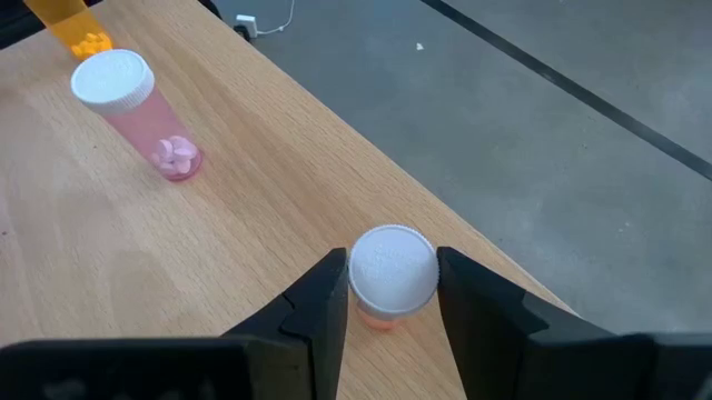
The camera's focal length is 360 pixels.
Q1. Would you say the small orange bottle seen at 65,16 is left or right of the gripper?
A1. left

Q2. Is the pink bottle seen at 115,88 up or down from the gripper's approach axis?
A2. up

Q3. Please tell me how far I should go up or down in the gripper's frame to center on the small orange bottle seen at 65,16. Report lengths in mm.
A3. up: 80

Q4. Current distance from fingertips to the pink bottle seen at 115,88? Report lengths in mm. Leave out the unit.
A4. 116

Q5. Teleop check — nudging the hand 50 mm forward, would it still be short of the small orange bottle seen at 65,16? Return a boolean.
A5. true

